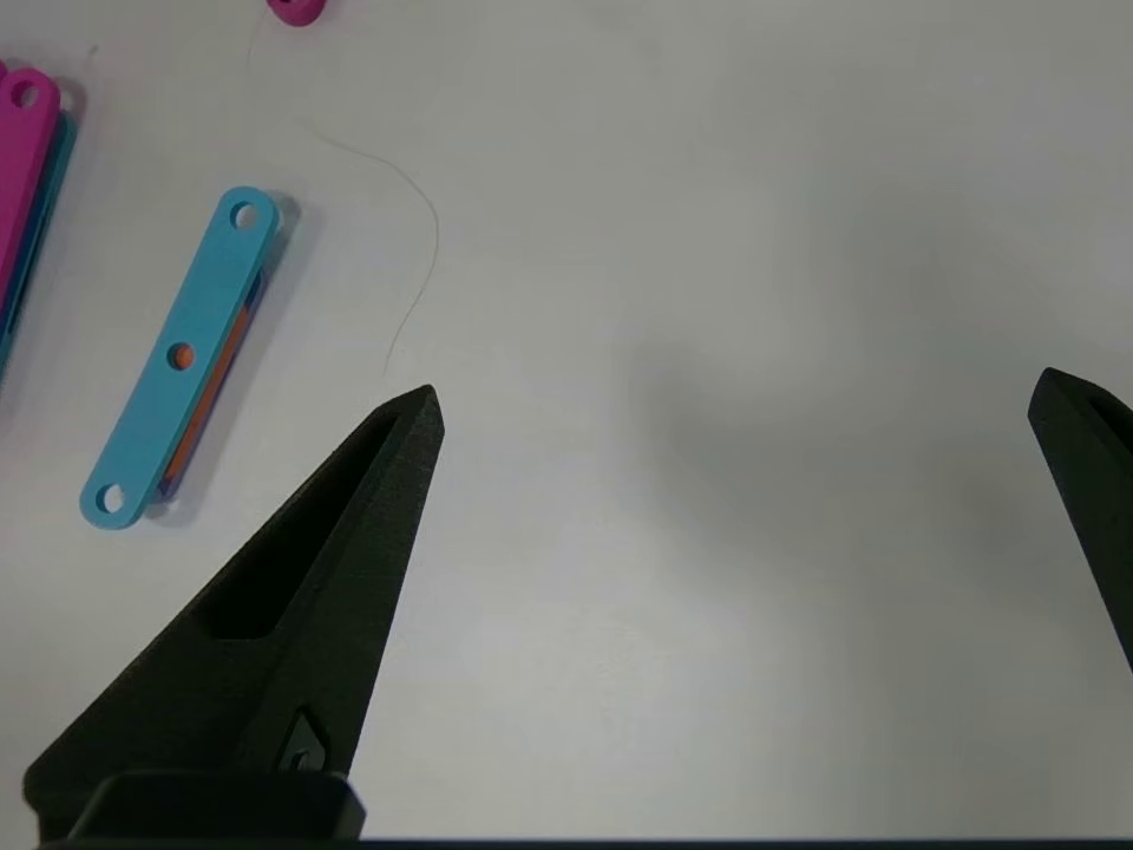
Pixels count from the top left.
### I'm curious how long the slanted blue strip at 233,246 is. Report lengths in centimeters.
11.7

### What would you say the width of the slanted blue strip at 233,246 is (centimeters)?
2.1

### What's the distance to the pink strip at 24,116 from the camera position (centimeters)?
25.6

